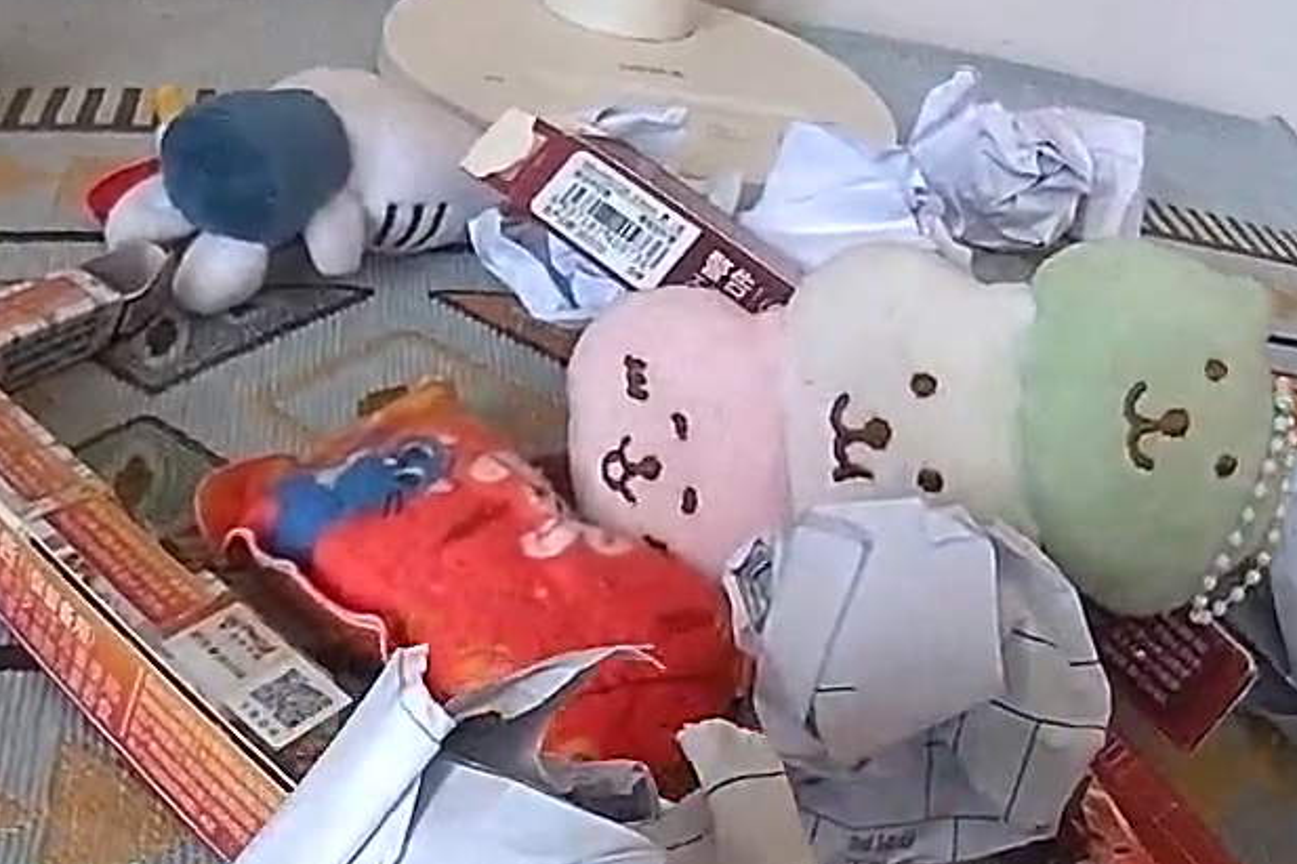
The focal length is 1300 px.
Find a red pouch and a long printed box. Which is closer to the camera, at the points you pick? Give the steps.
Red pouch: at (410, 532), depth: about 18.9 cm
Long printed box: at (200, 692), depth: about 16.6 cm
Depths: 16.6 < 18.9
Closer: long printed box
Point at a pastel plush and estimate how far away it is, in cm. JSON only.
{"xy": [1157, 427], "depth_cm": 15.8}
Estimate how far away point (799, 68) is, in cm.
38.5
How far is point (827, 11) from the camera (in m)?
0.459
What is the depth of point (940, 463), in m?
0.171
